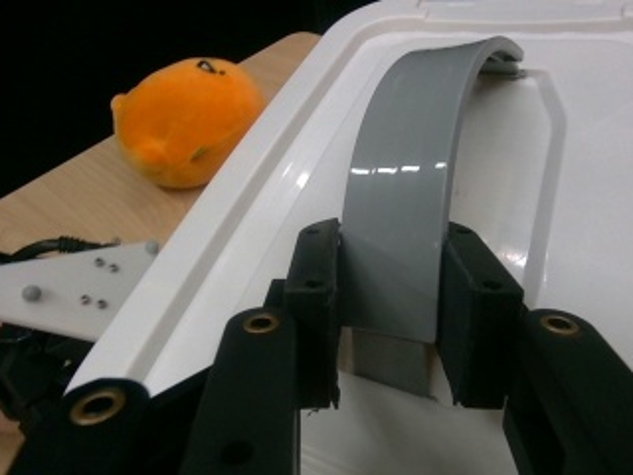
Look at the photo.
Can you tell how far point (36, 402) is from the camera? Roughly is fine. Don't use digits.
Twenty centimetres
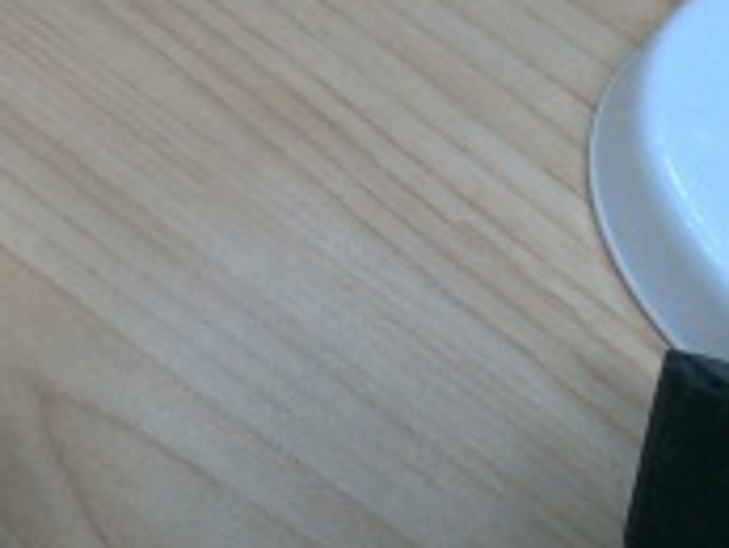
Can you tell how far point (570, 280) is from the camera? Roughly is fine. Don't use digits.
Twelve centimetres
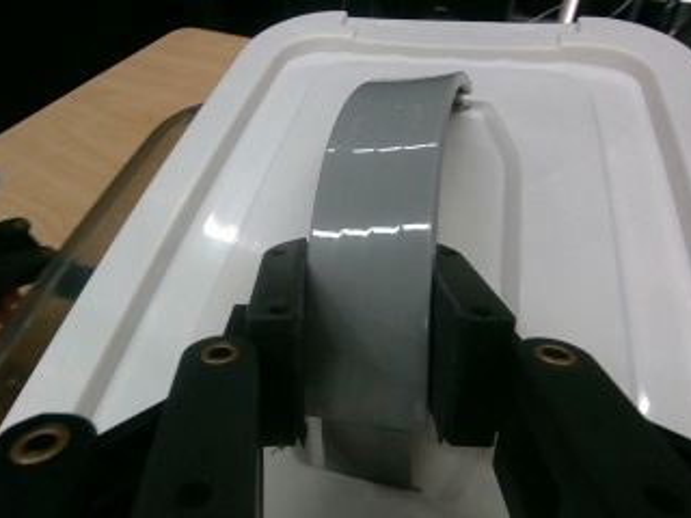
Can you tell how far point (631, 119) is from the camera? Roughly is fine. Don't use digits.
Nineteen centimetres
